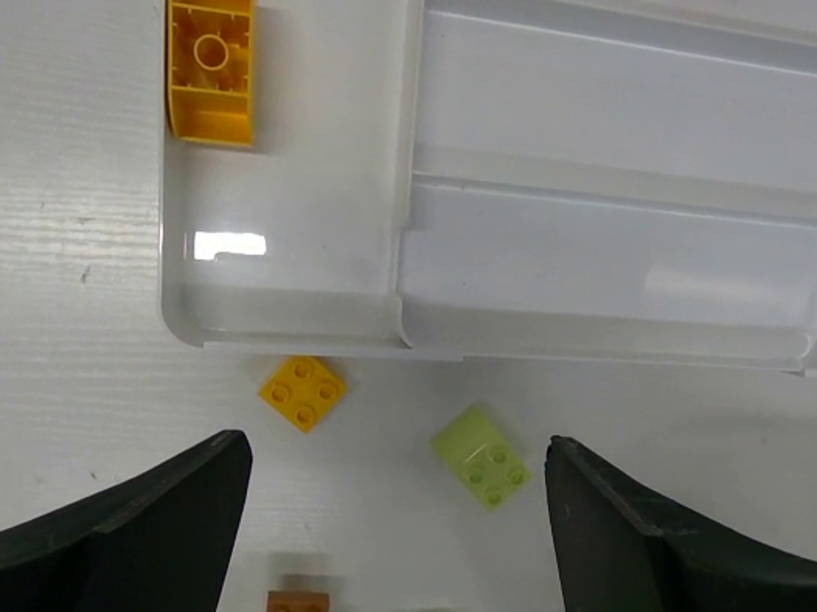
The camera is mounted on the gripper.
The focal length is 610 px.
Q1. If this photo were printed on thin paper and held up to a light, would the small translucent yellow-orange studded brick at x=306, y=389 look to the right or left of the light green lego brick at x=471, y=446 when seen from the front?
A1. Left.

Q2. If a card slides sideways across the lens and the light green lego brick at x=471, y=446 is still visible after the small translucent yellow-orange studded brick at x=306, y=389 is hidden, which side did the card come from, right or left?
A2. Left.

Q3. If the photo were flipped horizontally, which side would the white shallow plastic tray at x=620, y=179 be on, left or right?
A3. Left.

